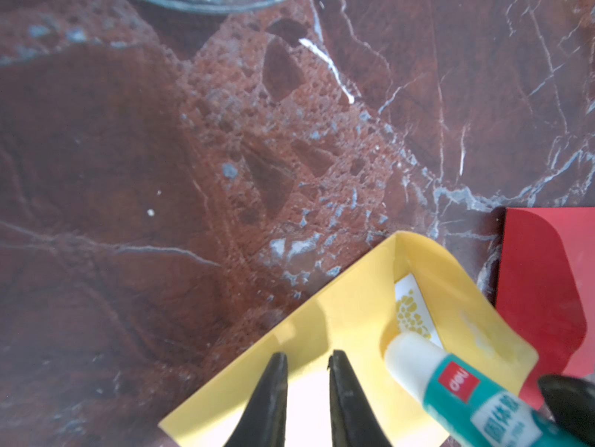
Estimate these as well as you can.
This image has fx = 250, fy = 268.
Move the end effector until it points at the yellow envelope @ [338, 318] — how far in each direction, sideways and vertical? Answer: right 1.3 cm; up 0.9 cm
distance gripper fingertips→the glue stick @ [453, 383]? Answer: 5.3 cm
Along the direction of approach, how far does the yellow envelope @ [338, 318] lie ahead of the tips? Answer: 1.3 cm
